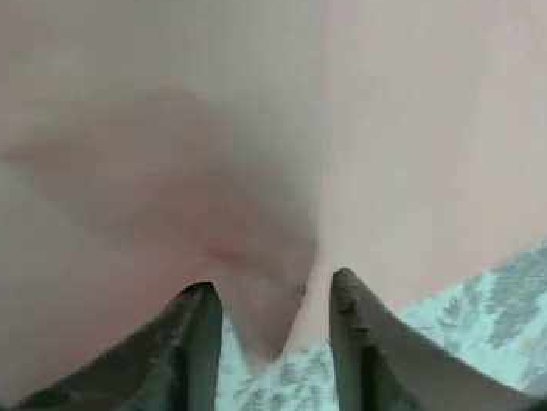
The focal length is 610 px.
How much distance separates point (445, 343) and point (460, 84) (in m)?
0.152

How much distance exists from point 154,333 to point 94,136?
0.058m

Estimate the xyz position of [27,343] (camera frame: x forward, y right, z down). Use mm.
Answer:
(162, -65, 36)

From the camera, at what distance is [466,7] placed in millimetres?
204

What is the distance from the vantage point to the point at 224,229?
0.603 feet

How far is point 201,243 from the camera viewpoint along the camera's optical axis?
181 mm

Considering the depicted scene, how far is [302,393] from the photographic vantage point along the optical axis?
0.909 ft

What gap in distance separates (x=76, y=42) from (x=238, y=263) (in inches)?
3.40

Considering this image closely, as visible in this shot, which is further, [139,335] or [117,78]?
[117,78]

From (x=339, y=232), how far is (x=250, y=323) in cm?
4.5

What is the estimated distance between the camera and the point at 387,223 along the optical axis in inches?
9.32

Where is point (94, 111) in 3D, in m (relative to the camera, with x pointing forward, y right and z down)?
(0.141, -0.041, -0.022)

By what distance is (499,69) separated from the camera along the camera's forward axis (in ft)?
0.767

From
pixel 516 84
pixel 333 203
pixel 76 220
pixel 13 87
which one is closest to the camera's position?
pixel 13 87

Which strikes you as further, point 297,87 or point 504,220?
point 504,220

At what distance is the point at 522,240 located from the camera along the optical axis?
13.33 inches

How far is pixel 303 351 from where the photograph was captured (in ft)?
0.850

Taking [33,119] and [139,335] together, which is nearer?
[139,335]

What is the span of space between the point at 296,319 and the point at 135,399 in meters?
0.148

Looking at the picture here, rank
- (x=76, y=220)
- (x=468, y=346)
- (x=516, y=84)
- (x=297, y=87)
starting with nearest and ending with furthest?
(x=468, y=346) < (x=76, y=220) < (x=297, y=87) < (x=516, y=84)

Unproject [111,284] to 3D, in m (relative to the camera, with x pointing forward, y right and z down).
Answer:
(0.169, -0.045, 0.022)

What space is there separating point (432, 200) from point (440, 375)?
0.177m

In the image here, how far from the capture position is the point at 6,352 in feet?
0.523
